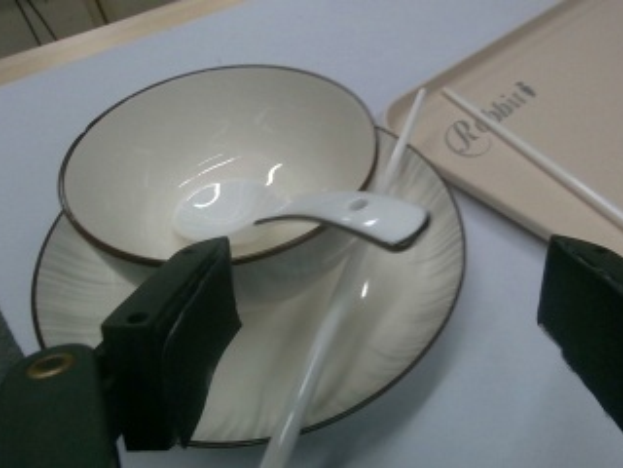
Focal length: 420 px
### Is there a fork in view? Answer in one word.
No

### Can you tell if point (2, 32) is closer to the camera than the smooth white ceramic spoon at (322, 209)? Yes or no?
no

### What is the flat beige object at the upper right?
A tray with writing on it

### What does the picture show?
A bowl with a white spoon in it sits on a plate, with white sticks and a beige tray nearby, seen between dark gripper fingers.

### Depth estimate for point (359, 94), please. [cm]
30.6

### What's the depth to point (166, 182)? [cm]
19.6

